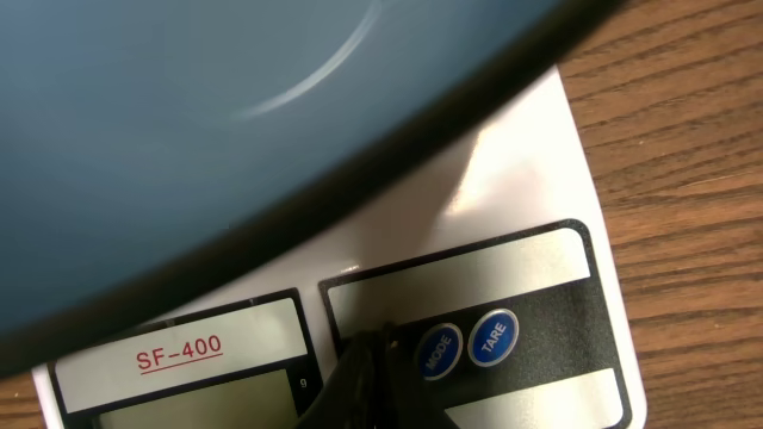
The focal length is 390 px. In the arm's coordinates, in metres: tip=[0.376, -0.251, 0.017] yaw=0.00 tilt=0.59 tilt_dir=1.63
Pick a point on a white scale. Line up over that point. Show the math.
White scale: pixel (467, 260)
Going straight down, the gripper lands at: (380, 346)
Error right in the image ≈ 0.022 m
Error up in the image ≈ 0.022 m
Image right, in the arm's axes = (cos(yaw), sin(yaw)) = (cos(0.00), sin(0.00)) = (1.000, 0.000)
Image up, in the arm's axes = (-sin(yaw), cos(yaw)) = (0.000, 1.000)
Move = error right × image right + error up × image up = 0.022 × (1.000, 0.000) + 0.022 × (0.000, 1.000) = (0.022, 0.022) m
New position = tip + move = (0.376, -0.251) + (0.022, 0.022) = (0.398, -0.229) m
Distance to move = √(0.022² + 0.022²) = 0.031 m
Lined up before the move (within 0.02 m)? 0.031 ≥ 0.02, so no
